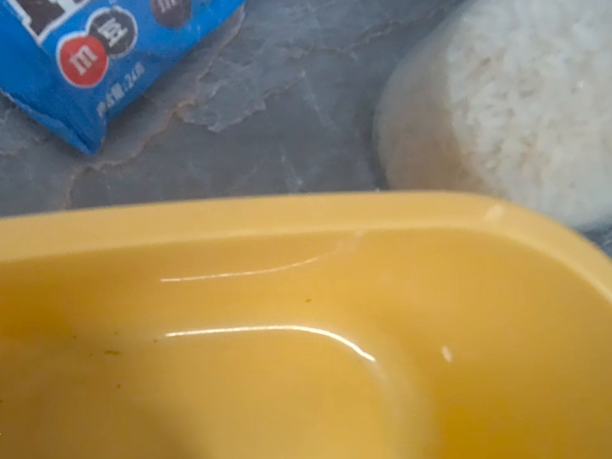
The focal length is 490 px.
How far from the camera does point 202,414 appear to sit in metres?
0.124

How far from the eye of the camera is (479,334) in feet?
0.398

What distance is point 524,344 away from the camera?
0.380ft

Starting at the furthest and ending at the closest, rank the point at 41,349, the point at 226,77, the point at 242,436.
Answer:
the point at 226,77 > the point at 242,436 > the point at 41,349

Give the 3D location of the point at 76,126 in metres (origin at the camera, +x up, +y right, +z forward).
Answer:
(0.026, -0.060, 0.122)

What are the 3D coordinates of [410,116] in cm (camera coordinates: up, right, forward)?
(2.7, 2.5, 14.8)

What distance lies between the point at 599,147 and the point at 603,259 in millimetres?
55

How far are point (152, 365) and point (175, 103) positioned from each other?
70mm

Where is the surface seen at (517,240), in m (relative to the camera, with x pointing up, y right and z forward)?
(-0.003, 0.032, 0.093)

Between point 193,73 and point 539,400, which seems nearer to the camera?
point 539,400

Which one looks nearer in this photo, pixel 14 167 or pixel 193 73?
pixel 14 167

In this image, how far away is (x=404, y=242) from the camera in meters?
0.091

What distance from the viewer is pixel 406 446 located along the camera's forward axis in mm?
146

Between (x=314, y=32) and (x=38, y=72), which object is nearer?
(x=38, y=72)

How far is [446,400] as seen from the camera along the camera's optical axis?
141 mm

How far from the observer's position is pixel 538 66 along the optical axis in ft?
0.471

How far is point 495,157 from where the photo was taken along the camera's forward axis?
137mm

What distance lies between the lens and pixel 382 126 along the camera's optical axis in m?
0.162

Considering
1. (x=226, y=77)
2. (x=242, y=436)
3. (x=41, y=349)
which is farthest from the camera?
(x=226, y=77)

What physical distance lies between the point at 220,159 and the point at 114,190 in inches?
1.26

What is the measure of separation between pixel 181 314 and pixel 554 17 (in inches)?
4.42

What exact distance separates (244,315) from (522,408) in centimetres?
6.4

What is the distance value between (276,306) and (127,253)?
0.068m
